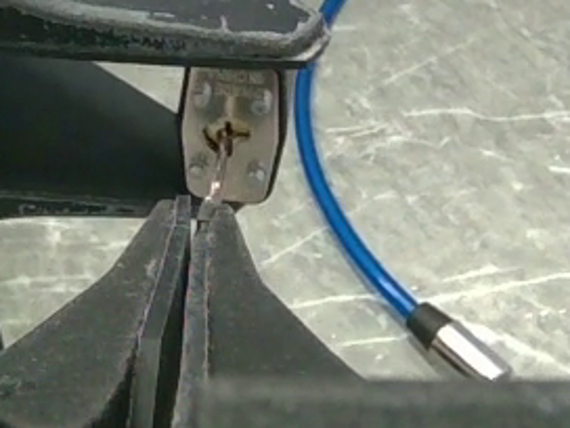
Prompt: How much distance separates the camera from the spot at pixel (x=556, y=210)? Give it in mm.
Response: 586

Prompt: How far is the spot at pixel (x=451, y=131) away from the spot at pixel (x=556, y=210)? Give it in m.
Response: 0.089

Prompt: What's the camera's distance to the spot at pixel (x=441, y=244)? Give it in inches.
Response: 22.8

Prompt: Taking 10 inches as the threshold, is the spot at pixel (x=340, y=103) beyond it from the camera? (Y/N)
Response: Y

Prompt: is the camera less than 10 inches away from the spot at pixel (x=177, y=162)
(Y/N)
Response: Y

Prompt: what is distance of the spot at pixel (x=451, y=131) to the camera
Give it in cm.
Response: 62.9

